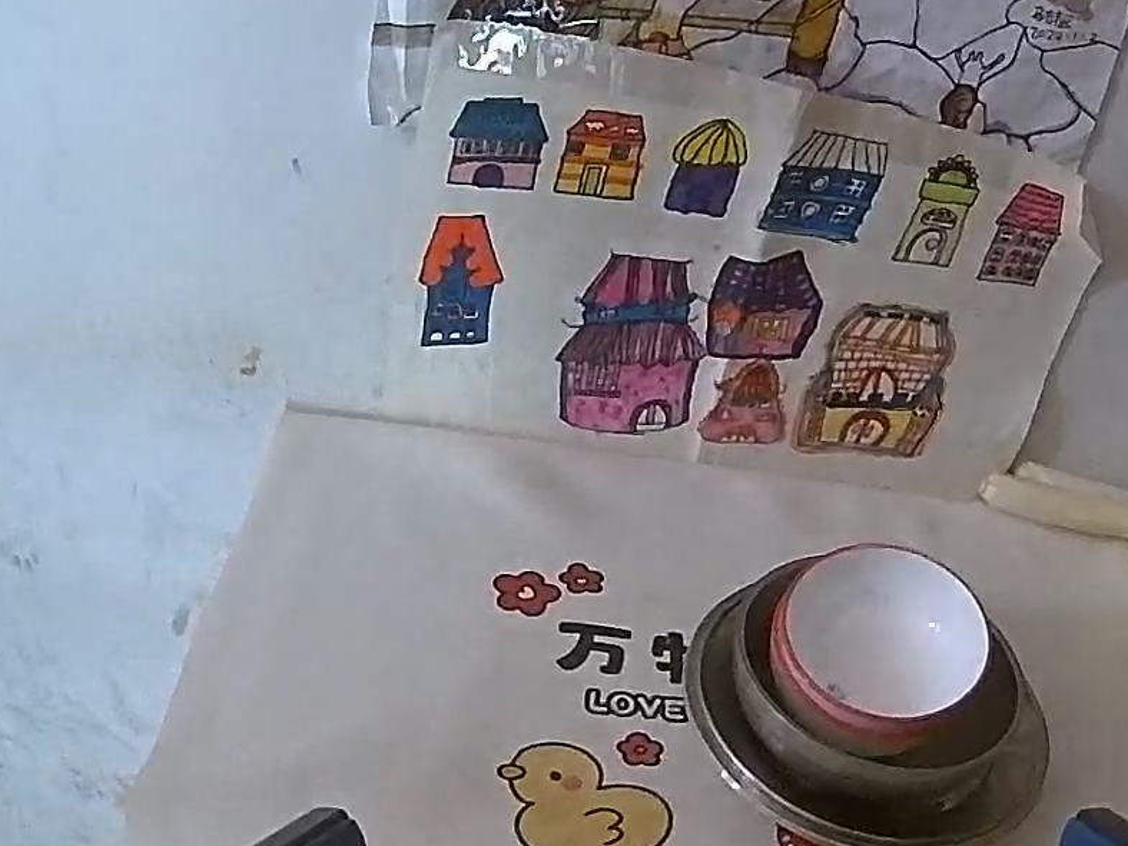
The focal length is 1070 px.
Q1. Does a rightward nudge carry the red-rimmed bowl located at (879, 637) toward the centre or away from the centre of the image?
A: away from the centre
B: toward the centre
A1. A

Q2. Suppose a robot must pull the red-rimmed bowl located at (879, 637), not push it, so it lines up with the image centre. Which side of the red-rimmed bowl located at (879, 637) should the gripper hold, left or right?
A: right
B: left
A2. B

